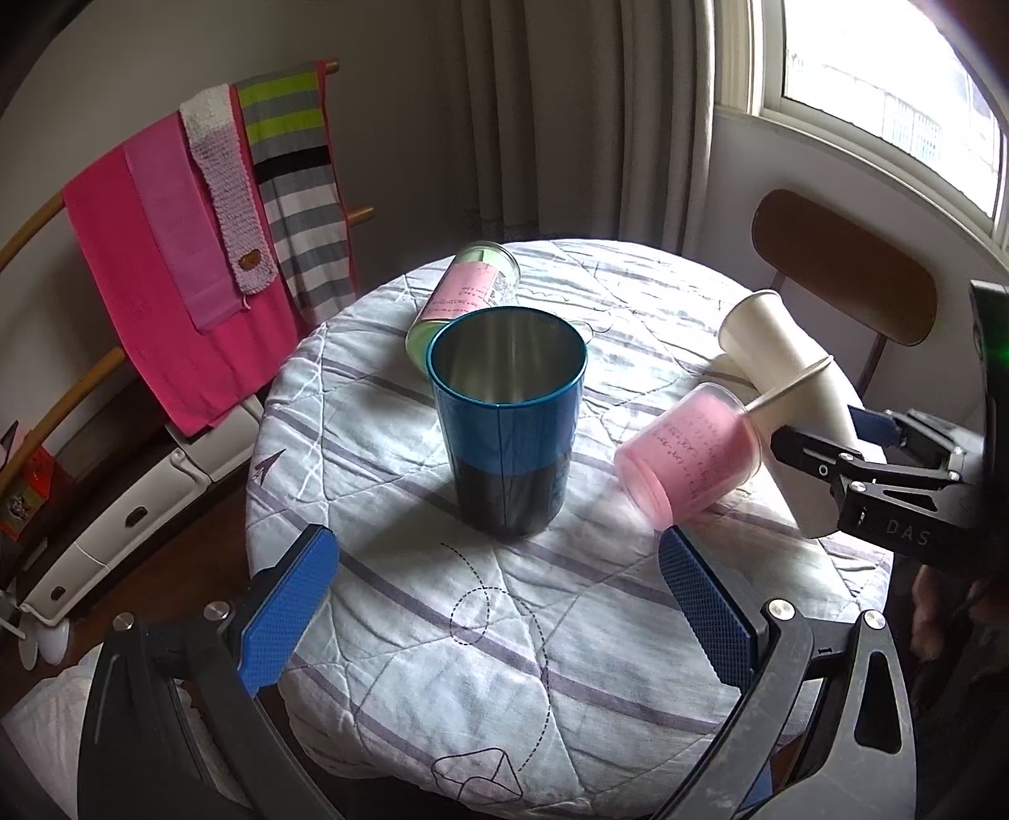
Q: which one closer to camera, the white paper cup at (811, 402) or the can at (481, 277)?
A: the white paper cup
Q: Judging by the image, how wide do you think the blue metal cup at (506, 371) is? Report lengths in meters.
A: ~0.057 meters
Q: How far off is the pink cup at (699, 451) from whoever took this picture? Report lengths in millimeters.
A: ~177 millimeters
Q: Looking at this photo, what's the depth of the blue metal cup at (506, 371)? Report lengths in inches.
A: ~7.4 inches
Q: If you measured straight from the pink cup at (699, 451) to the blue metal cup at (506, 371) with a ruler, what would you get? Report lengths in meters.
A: ~0.106 meters
